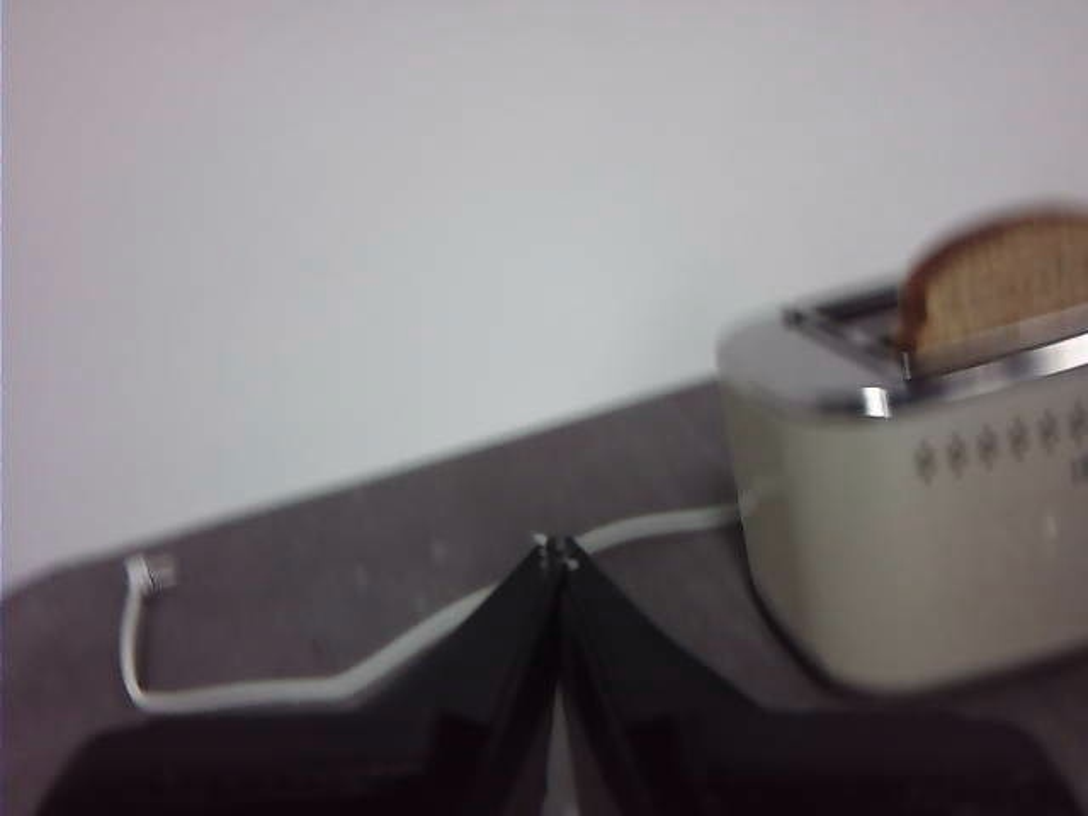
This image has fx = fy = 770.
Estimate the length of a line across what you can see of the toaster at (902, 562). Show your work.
Real size ≈ 16.3 cm
Edges: (902, 354), (902, 691)
Size in the image = 691 − 354 = 337 px
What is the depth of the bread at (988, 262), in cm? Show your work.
Real size ≈ 4.8 cm
Edges: (982, 223), (1001, 332)
Size in the image = √((1001 − 982)² + (332 − 223)²) = 111 px
Depth = focal length × real size ÷ size in the image = 770 × 4.8 ÷ 111 = 33.3 cm
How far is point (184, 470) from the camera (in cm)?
75.8
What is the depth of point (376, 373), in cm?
76.7
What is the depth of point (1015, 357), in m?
0.31
